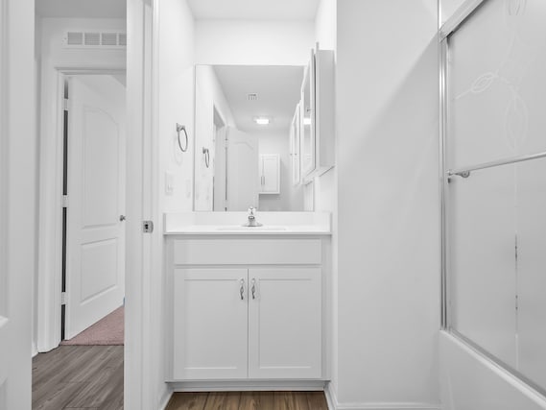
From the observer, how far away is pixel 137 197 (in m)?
1.61

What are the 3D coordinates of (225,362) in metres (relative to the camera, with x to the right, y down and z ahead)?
(-0.25, 0.82, 1.85)

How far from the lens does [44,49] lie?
8.52 feet

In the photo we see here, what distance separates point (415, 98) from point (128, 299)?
164cm

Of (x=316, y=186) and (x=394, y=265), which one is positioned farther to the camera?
(x=316, y=186)

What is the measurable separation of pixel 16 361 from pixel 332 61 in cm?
168

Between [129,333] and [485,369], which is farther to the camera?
[129,333]

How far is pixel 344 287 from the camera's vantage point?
5.50ft

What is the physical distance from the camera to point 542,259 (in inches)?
41.9

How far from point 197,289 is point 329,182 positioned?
2.98 feet

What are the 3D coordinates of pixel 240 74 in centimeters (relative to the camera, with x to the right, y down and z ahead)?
(-24, -95, 257)

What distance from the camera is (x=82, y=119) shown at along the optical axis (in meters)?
2.82

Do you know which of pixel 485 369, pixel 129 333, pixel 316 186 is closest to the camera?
pixel 485 369

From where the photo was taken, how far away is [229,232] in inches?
73.2

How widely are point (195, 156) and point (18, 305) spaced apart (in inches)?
77.0

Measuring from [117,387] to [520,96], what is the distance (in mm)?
2335

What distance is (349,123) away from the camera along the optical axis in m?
1.68

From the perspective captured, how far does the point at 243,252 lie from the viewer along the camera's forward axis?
73.5 inches

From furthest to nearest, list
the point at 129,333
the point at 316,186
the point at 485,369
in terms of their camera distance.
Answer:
the point at 316,186, the point at 129,333, the point at 485,369

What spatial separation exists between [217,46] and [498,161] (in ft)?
6.67

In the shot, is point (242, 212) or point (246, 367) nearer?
point (246, 367)

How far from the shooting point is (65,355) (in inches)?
95.4

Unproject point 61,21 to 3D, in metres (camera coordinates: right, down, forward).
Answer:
(-1.54, -1.34, 2.61)
